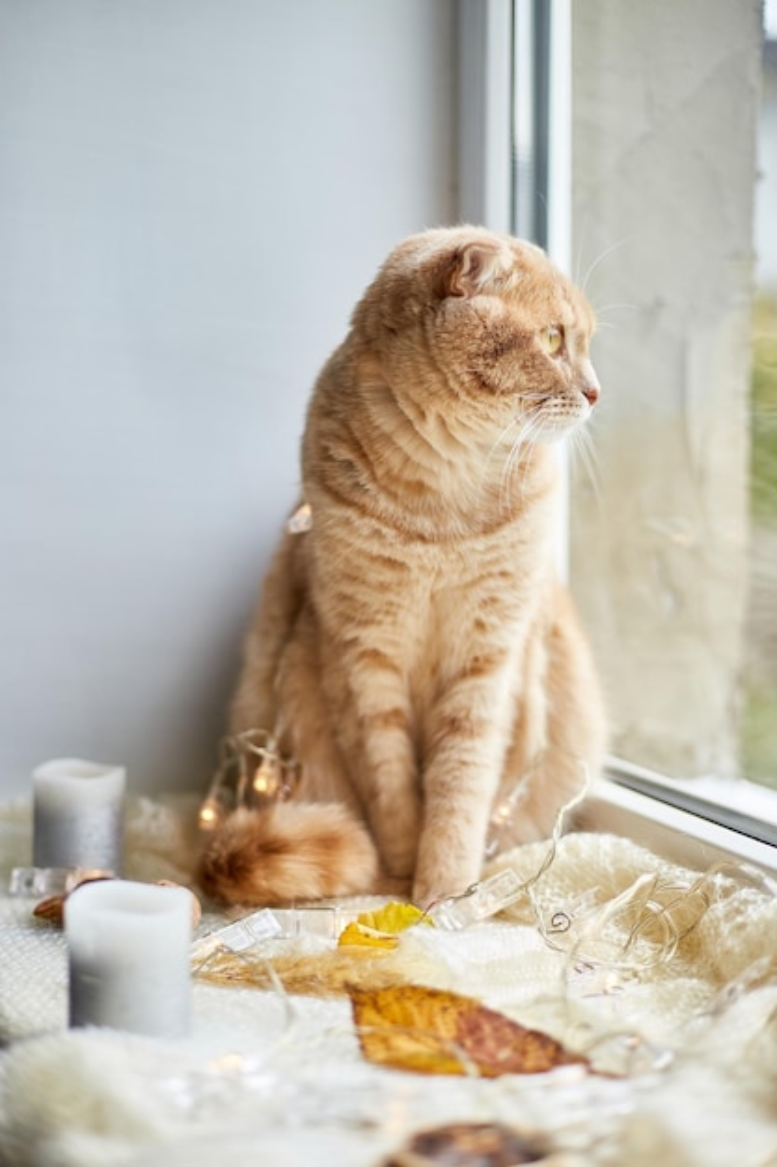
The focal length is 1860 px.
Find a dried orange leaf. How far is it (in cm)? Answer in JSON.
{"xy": [448, 1035], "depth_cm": 82.5}
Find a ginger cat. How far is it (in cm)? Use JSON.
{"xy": [423, 586], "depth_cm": 104.8}
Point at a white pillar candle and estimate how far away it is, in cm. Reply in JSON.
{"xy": [129, 957], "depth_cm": 80.0}
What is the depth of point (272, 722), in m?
1.144
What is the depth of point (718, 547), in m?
1.197
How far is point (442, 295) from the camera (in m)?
1.003
